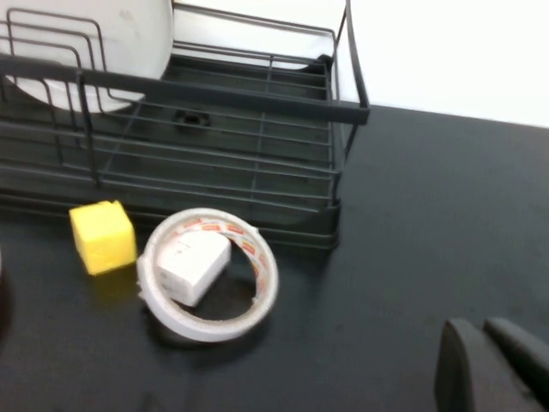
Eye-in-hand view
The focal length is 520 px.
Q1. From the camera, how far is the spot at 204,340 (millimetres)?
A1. approximately 356 mm

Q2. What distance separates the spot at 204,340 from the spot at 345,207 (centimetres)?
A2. approximately 20.4 cm

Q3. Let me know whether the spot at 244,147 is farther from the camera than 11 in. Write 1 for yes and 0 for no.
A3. 1

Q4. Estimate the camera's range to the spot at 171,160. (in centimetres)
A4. approximately 49.1 cm

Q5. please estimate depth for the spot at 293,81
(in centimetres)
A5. approximately 64.5 cm

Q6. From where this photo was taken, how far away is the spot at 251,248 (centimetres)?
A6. approximately 40.3 cm

